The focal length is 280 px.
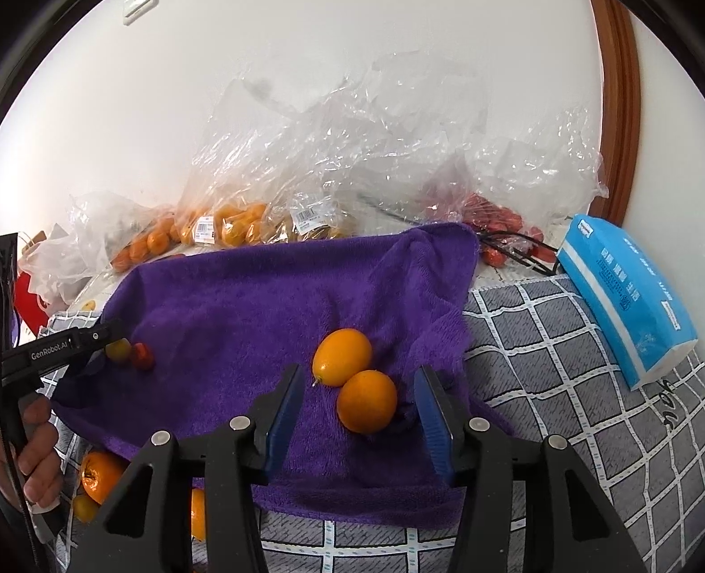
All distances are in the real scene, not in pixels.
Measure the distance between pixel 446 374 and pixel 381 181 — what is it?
0.195m

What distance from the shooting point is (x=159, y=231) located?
0.370 meters

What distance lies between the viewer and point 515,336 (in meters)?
0.180

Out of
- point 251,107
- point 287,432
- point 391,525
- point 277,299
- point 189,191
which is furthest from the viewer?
point 189,191

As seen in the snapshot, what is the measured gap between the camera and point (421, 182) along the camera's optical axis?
0.244 m

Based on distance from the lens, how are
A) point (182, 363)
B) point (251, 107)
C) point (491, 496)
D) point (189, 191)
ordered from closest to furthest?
point (491, 496) → point (182, 363) → point (251, 107) → point (189, 191)

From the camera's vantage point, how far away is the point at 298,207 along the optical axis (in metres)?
0.298

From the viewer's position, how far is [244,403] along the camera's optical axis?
0.160 m

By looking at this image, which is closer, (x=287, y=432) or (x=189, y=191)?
(x=287, y=432)

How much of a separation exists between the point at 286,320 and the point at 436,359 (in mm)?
128

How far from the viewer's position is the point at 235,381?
175 mm

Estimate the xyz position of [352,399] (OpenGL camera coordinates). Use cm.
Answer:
(0.0, -5.7, -13.3)

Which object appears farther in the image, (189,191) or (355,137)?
(189,191)

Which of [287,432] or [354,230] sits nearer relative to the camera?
[287,432]

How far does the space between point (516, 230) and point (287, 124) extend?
0.304 meters

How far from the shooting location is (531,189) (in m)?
0.275

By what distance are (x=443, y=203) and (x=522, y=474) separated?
0.253 meters

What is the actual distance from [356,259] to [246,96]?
0.232 m

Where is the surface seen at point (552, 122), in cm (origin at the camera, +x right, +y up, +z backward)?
(24.9, 21.5, -23.5)

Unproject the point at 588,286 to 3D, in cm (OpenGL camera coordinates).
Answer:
(20.6, 0.3, -17.7)

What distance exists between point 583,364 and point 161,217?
0.569 m

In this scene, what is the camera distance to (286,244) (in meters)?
0.254

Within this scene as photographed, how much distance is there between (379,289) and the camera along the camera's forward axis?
0.213 meters
